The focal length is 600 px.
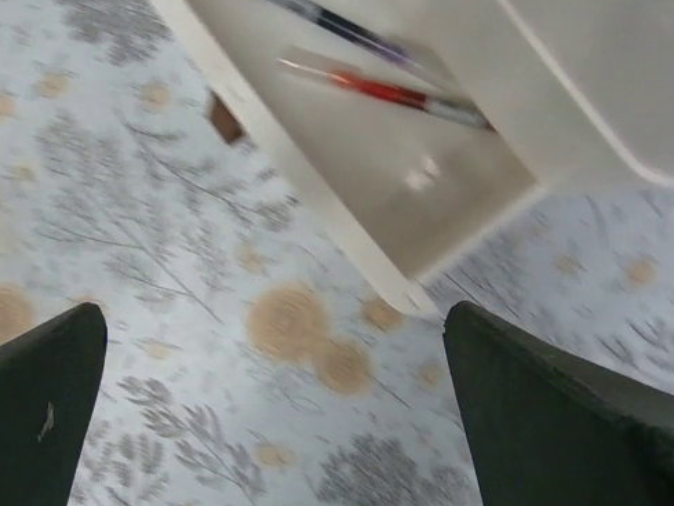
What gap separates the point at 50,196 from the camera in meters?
0.337

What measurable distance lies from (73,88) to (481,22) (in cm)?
23.8

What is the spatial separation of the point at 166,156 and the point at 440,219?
161 mm

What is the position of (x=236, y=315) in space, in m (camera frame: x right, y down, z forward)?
(-0.059, 0.036, 0.345)

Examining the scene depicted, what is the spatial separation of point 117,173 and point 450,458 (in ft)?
0.837

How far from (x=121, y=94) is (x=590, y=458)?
0.322 meters

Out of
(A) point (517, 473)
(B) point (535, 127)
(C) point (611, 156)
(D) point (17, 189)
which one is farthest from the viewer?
(D) point (17, 189)

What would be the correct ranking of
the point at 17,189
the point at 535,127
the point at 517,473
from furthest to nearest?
the point at 17,189 → the point at 535,127 → the point at 517,473

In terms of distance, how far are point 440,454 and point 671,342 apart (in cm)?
14.6

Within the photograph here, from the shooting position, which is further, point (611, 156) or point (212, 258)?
point (212, 258)

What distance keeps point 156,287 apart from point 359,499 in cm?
17.2

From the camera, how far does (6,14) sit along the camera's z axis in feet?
1.085

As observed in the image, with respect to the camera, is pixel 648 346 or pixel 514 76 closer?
pixel 514 76

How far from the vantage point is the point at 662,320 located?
1.170 ft

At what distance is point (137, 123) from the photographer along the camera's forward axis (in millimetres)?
337

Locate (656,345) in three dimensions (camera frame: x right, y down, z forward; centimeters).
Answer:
(18.0, 5.2, 35.7)

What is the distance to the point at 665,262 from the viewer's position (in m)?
0.355

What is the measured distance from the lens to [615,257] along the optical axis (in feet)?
1.161

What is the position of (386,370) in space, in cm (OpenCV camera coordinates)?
(2.8, 6.8, 35.1)

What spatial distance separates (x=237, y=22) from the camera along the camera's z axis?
13.29 inches

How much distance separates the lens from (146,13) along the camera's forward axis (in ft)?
1.098

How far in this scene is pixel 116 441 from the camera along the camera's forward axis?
34.5 cm

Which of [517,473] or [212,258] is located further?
[212,258]
